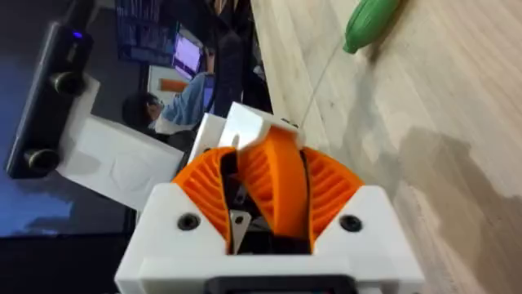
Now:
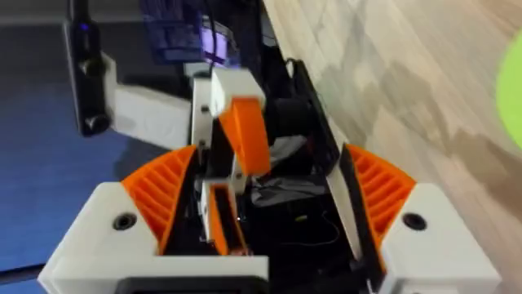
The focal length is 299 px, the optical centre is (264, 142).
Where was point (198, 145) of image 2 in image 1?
hidden
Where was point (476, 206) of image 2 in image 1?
out of view
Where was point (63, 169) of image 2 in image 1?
out of view
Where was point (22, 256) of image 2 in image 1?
out of view
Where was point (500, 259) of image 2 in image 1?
out of view
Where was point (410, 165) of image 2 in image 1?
out of view
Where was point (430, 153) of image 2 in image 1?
out of view
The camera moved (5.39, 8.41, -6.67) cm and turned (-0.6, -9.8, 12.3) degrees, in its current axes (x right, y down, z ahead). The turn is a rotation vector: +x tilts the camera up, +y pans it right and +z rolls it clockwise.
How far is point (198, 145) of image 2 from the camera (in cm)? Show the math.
In image 1: hidden, so can't triangulate
Depth ≈ 29.7 cm
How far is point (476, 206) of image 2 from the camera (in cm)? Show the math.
In image 1: out of view, so can't triangulate
Depth ≈ 21.4 cm
